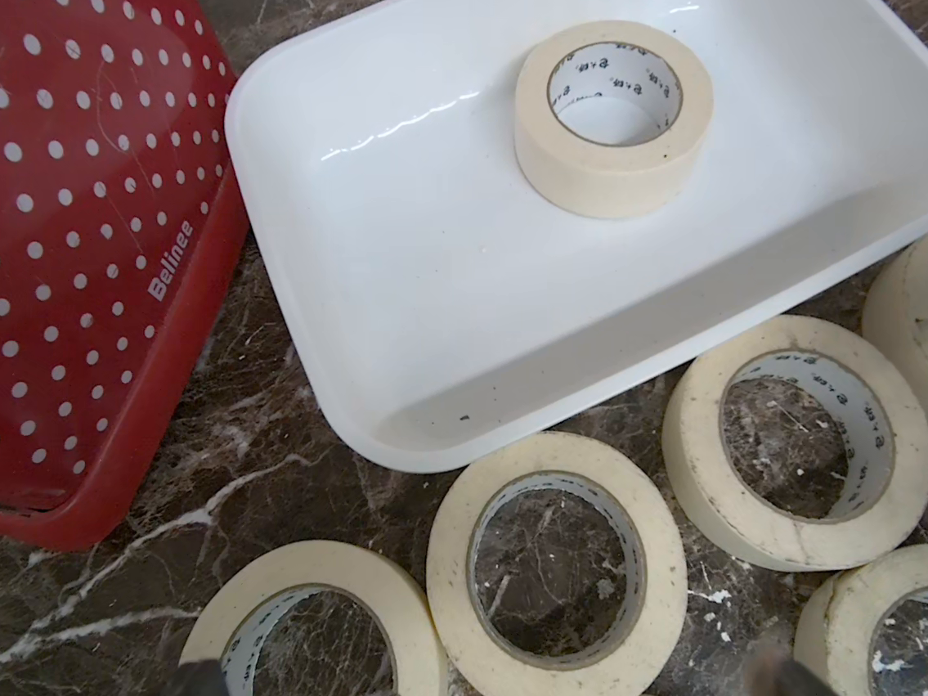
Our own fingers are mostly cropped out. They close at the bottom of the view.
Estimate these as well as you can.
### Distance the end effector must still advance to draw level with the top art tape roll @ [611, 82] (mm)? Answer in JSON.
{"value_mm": 345}

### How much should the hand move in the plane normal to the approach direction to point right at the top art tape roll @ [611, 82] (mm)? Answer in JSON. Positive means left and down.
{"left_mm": -82, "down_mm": -86}

